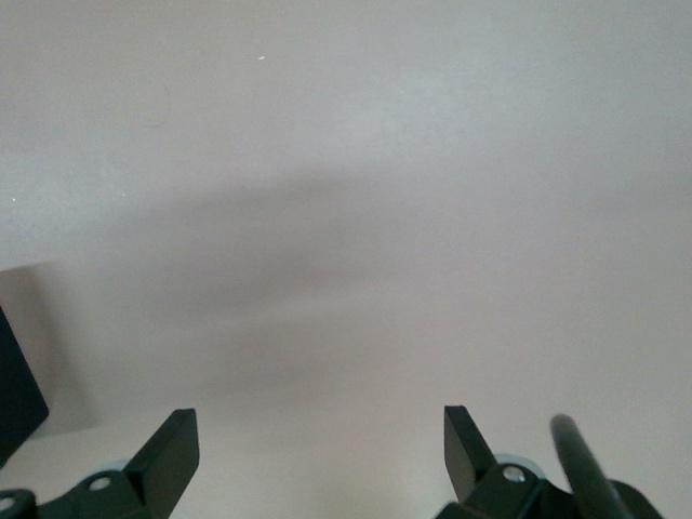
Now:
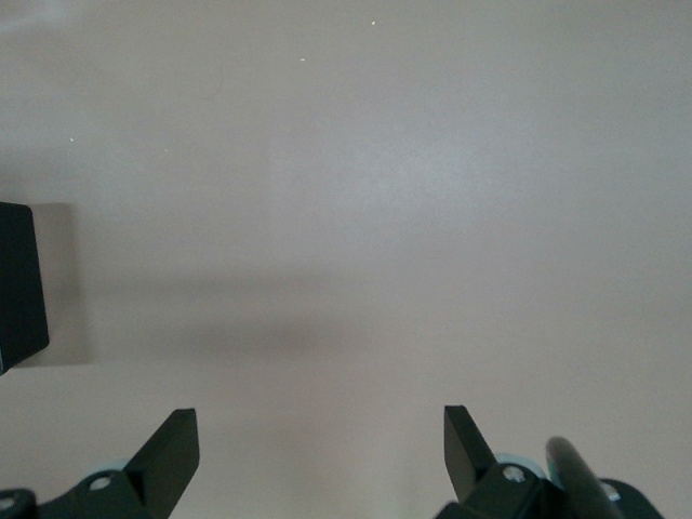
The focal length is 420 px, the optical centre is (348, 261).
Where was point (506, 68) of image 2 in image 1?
[514, 27]
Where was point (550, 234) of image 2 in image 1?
[584, 223]
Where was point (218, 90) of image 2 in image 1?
[166, 112]
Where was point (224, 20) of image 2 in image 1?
[153, 22]
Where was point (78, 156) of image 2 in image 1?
[25, 215]
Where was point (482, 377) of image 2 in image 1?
[518, 388]
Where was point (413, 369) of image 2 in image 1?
[441, 389]
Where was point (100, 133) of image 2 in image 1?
[42, 186]
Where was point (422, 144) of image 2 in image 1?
[420, 140]
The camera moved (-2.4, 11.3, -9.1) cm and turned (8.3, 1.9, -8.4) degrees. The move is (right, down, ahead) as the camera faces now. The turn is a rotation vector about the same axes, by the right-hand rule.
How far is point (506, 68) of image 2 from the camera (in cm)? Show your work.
Same point in image 1: (514, 27)
Lens distortion: small
Corrected for the turn = (514, 27) rotated by (-8.3, -1.9, 8.4) degrees = (514, 127)
Disparity in y = 127 − 68 = 59 px
Pixels from centre = 127 − 261 = -134 px
Depth = (focal length × move down − pixels from centre × move ahead) / disparity = (420 × 11.3 − (-134) × (-9.1)) / 59 = (4746 − 1219.4) / 59 = 3526.6 / 59 = 59.8 cm
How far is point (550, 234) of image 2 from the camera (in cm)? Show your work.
Same point in image 1: (584, 223)
Lens distortion: small
Corrected for the turn = (584, 223) rotated by (-8.3, -1.9, 8.4) degrees = (565, 317)
Disparity in y = 317 − 234 = 83 px
Pixels from centre = 317 − 261 = 56 px
Depth = (focal length × move down − pixels from centre × move ahead) / disparity = (420 × 11.3 − 56 × (-9.1)) / 83 = (4746 − (-509.6)) / 83 = 5255.6 / 83 = 63.3 cm
